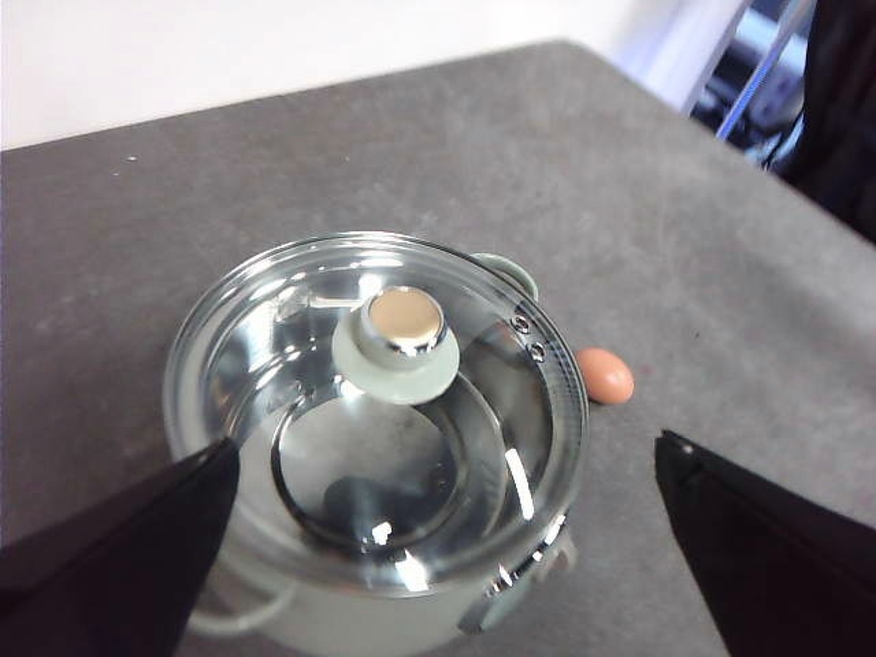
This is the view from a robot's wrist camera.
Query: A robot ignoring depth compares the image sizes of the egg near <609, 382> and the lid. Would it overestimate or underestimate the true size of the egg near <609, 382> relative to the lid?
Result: Underestimate
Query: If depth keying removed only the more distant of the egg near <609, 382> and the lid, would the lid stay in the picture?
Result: Yes
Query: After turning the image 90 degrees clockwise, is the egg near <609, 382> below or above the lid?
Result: Below
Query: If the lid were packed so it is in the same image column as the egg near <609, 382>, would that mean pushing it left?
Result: No
